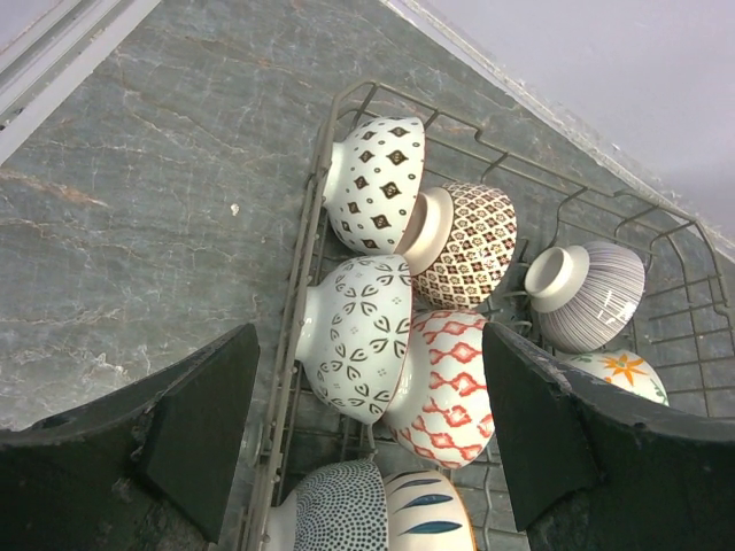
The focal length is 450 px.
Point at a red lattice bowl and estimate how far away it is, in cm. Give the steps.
Pixel: (441, 385)
Opposite edges: (427, 459), (472, 313)
Span in pixels = √((472 − 427)² + (459 − 313)²) = 153 px
Physical span ≈ 10.2 cm
Distance = focal length × physical span ÷ span in pixels = 450 × 10.2 ÷ 153 = 30.0 cm
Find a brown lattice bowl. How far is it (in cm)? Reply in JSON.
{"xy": [472, 243], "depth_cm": 32.0}
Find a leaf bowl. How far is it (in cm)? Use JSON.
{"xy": [425, 517], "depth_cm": 25.7}
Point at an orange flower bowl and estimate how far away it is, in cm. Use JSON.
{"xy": [620, 373], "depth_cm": 34.7}
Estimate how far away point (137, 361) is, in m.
0.307
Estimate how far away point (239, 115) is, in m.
0.397
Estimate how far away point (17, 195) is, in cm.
30.7
